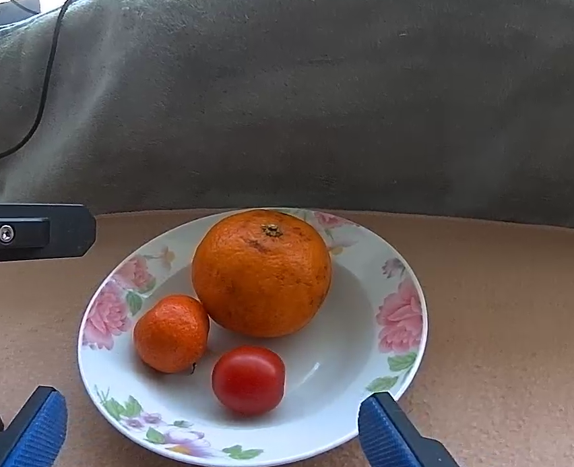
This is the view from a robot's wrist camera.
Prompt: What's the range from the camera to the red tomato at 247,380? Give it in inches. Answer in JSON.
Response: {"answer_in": 6.7}

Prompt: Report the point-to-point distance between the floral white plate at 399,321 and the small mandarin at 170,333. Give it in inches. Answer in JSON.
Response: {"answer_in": 4.4}

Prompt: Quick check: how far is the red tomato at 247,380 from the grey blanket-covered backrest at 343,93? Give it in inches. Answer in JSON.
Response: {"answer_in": 6.9}

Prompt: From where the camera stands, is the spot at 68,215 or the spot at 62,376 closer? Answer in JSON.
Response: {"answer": "spot at 68,215"}

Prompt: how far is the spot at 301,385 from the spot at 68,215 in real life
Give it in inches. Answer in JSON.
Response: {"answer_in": 5.1}

